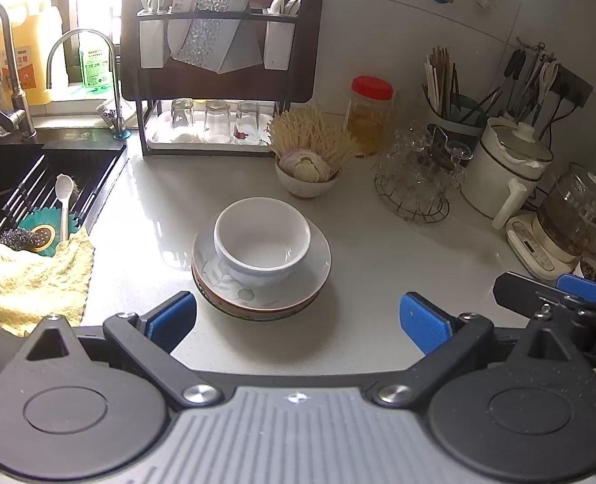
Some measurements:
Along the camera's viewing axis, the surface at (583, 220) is 488 millimetres out.
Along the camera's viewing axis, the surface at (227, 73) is 561 millimetres out.
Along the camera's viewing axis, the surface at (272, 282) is 408 millimetres out.
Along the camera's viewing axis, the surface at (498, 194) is 619 millimetres out.
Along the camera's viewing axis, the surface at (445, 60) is 592 millimetres out.
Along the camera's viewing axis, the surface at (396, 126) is 728 millimetres out.
